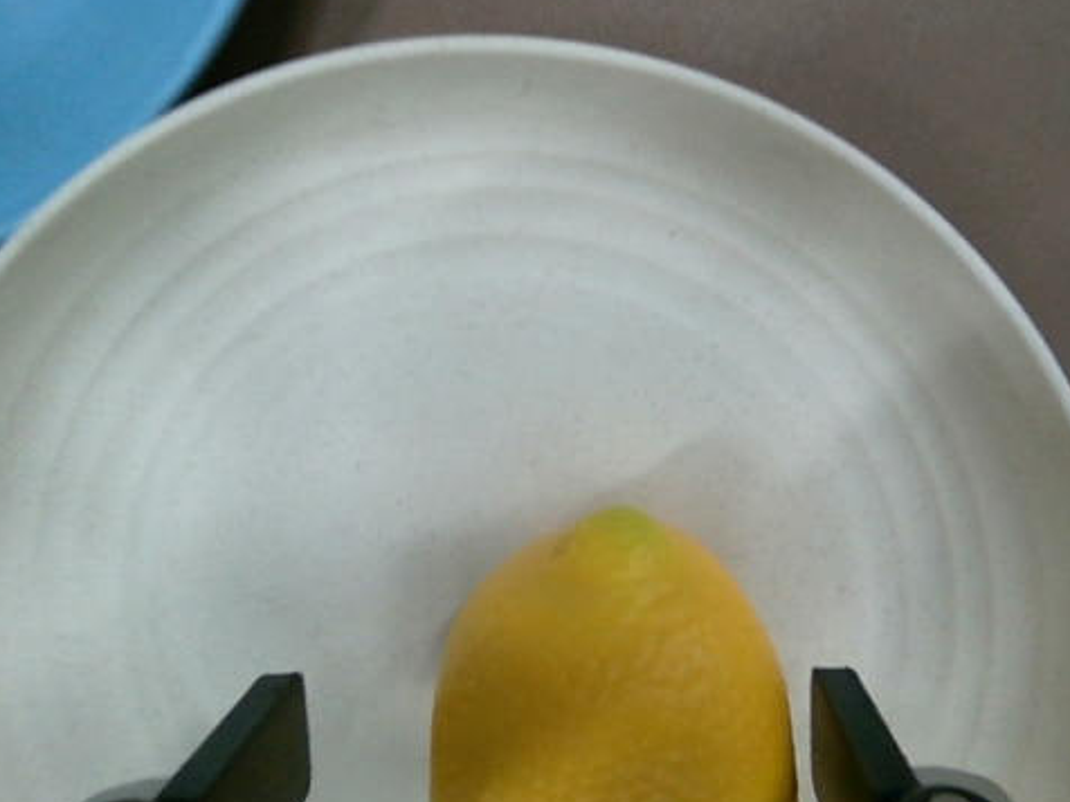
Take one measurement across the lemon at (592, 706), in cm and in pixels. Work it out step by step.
Actual size: about 5.5 cm
Edges: (434, 706), (787, 706)
Apparent size = 787 - 434 = 353 px
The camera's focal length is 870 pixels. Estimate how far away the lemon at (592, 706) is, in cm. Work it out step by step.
Depth = focal length * actual size / apparent size = 870 * 5.5 / 353 = 13.6 cm
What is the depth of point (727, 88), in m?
0.132
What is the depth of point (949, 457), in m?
0.157
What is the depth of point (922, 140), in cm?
16.3
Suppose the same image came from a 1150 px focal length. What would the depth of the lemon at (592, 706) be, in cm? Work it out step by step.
Depth = focal length * actual size / apparent size = 1150 * 5.5 / 353 = 17.9 cm
